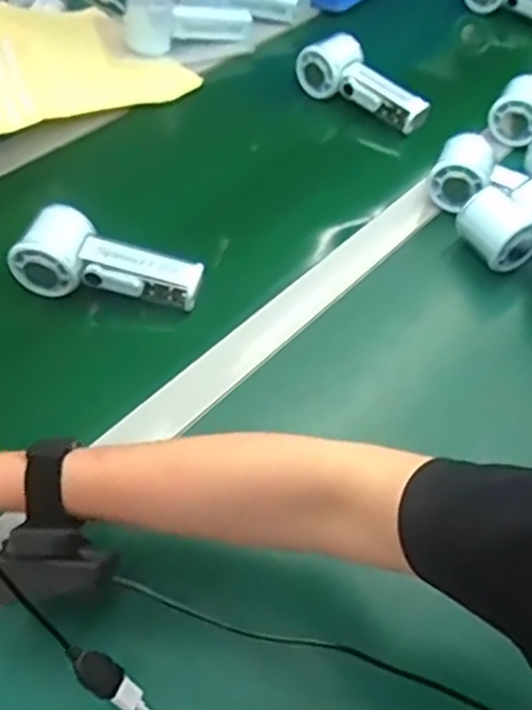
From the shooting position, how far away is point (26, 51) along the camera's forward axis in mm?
809

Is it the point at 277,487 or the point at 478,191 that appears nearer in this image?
the point at 277,487

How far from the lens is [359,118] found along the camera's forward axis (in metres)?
0.847

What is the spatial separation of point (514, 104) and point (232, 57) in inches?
14.32

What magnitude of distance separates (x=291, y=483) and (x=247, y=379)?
0.194 m

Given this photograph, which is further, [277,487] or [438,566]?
[277,487]

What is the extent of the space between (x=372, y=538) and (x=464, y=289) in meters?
0.343

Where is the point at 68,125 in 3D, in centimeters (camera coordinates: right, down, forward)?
(-20.0, -23.3, 73.3)

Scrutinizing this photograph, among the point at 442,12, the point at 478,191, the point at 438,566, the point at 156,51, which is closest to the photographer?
the point at 438,566

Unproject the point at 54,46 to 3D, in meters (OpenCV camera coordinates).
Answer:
(-0.247, -0.361, 0.846)

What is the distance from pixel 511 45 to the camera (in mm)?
1044

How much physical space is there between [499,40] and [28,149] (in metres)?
0.717

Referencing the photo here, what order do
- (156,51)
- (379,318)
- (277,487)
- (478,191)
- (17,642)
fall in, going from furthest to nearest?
(156,51), (478,191), (379,318), (17,642), (277,487)

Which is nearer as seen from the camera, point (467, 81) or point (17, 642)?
point (17, 642)

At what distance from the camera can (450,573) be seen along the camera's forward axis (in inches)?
13.75

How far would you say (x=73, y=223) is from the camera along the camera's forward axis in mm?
616

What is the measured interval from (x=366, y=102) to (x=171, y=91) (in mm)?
224

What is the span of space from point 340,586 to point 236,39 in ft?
2.260

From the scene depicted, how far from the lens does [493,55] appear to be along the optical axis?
42.98 inches

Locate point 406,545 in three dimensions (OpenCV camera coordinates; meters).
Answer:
(0.070, 0.094, 0.358)

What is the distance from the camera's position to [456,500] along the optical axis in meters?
0.331

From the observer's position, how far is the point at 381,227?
2.478ft

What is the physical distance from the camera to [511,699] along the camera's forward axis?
42.6 cm
